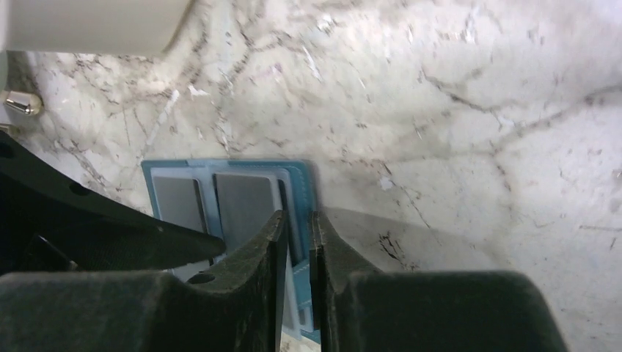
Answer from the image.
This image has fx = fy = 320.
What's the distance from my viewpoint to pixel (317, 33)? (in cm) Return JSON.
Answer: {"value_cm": 13.9}
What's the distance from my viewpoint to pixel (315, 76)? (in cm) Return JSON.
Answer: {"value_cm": 14.4}
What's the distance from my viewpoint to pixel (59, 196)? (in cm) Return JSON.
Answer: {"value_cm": 14.5}
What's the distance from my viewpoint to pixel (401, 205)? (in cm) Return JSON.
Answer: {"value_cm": 13.5}
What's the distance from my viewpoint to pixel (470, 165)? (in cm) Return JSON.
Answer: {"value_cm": 11.6}
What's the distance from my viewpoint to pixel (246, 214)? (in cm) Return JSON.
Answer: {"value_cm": 17.8}
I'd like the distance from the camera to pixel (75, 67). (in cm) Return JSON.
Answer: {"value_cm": 28.3}
